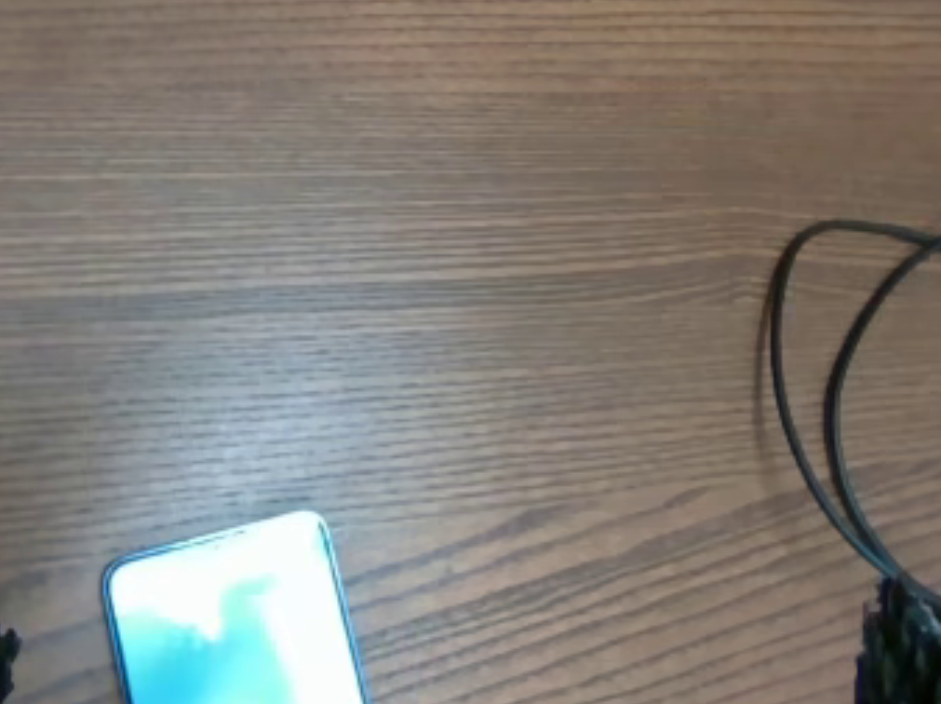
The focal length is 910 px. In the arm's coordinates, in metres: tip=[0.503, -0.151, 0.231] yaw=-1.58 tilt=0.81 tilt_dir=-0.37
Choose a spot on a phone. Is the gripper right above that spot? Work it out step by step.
Phone: at (230, 624)
Spot straight below the gripper: (198, 598)
Error right in the image ≈ 0.011 m
Error up in the image ≈ -0.008 m
Image right, in the arm's axes = (cos(yaw), sin(yaw)) = (cos(-1.58), sin(-1.58)) = (-0.009, -1.000)
Image up, in the arm's axes = (-sin(yaw), cos(yaw)) = (1.000, -0.009)
Move = error right × image right + error up × image up = 0.011 × (-0.009, -1.000) + (-0.008) × (1.000, -0.009) = (-0.008, -0.011) m
Goal = tip + move = (0.503, -0.151) + (-0.008, -0.011) = (0.495, -0.162) m
Length of the move = √((-0.008)² + (-0.011)²) = 0.014 m
Lined up (within 0.02 m)? 0.014 < 0.02, so yes
